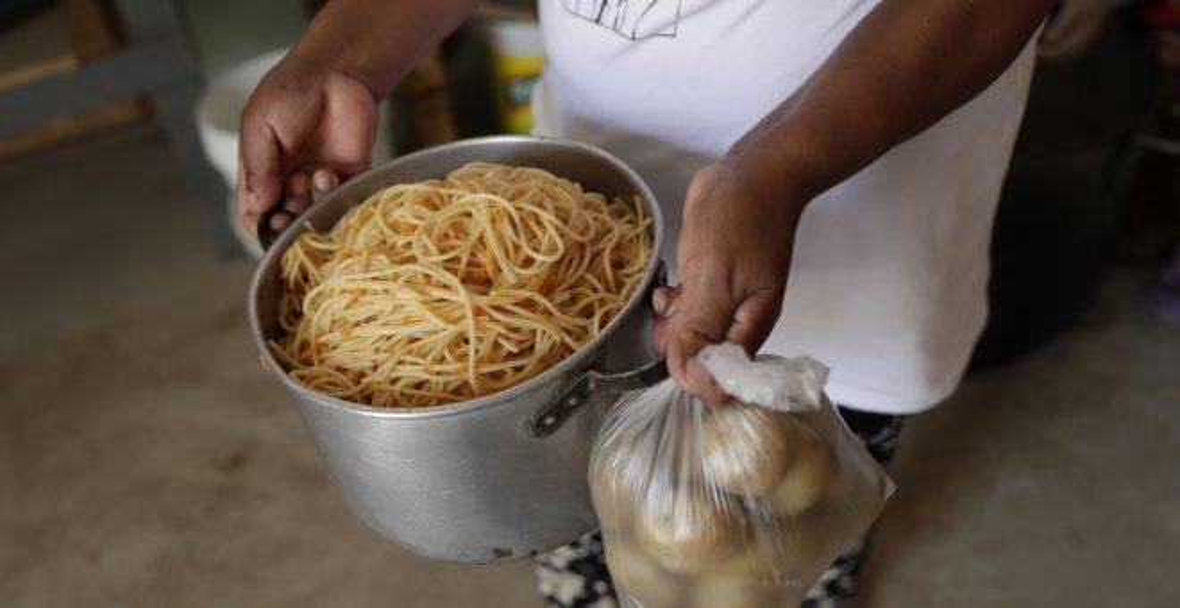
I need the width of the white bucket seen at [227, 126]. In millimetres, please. Roughly 279 mm.
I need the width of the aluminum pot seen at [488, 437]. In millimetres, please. Roughly 267 mm.
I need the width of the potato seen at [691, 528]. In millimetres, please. Roughly 64 mm.
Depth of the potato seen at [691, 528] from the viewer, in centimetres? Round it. Roughly 91 cm.
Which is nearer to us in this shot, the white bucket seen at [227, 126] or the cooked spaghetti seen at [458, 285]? The cooked spaghetti.
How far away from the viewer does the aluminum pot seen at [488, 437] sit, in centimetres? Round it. Roughly 95 cm.
